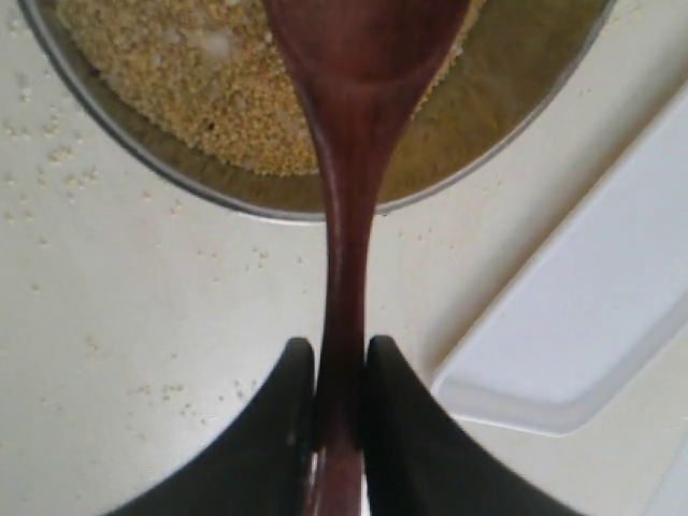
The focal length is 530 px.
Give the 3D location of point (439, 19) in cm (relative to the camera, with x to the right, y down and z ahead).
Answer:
(1.8, -4.1, 10.1)

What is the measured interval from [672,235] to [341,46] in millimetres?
319

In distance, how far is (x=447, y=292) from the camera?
0.29 metres

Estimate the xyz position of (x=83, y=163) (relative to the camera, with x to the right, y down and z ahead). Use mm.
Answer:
(-85, -23, 175)

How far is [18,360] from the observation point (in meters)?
0.21

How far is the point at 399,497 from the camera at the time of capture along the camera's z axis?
68mm

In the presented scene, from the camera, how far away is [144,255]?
203 mm

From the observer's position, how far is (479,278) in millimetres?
289

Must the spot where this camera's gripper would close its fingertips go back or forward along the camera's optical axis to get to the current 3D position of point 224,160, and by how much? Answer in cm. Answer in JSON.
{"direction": "forward", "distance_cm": 1.8}

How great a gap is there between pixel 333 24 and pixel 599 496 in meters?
0.63

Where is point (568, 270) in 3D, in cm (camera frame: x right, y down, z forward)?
(13.3, 2.1, 31.3)

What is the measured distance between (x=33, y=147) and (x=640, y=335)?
403 mm

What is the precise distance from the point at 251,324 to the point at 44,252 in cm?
9.1

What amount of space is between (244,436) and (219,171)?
0.07 m

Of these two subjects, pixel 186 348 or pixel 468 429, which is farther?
pixel 468 429

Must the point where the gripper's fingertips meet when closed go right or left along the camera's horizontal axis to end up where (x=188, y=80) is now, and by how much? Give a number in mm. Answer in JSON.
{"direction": "left", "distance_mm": 35}

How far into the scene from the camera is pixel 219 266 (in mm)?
220

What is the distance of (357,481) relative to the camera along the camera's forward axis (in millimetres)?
104

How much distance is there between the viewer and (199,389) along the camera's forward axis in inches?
10.03

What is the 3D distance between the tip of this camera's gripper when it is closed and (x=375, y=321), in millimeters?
158

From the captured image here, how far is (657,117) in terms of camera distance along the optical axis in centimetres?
26.2

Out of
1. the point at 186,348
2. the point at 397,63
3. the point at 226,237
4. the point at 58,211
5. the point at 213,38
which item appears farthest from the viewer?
the point at 186,348

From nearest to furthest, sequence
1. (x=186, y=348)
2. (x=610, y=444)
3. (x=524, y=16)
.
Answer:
(x=524, y=16) < (x=186, y=348) < (x=610, y=444)

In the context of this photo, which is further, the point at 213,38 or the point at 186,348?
the point at 186,348

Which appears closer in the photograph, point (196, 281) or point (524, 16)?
point (524, 16)

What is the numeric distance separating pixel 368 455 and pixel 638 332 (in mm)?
358

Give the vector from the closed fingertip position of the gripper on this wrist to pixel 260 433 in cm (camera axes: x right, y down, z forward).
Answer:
(-1.1, -0.3, -4.2)
